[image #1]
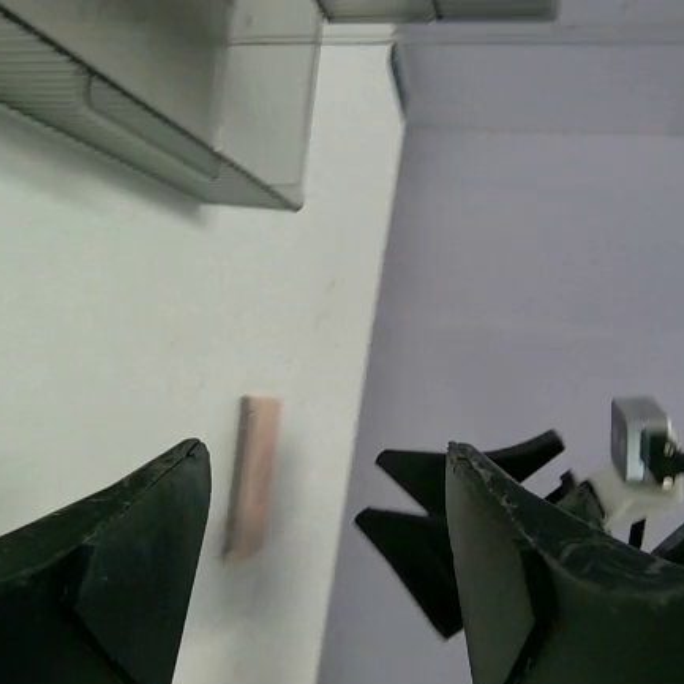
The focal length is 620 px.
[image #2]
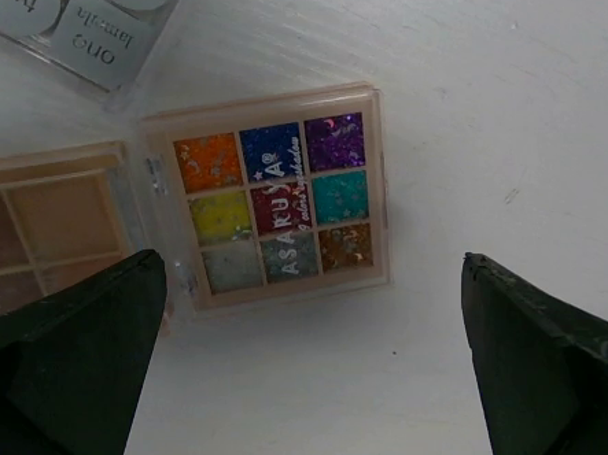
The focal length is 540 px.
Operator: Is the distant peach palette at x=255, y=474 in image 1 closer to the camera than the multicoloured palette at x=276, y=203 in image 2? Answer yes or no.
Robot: No
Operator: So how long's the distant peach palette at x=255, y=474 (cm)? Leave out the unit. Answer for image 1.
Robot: 10.3
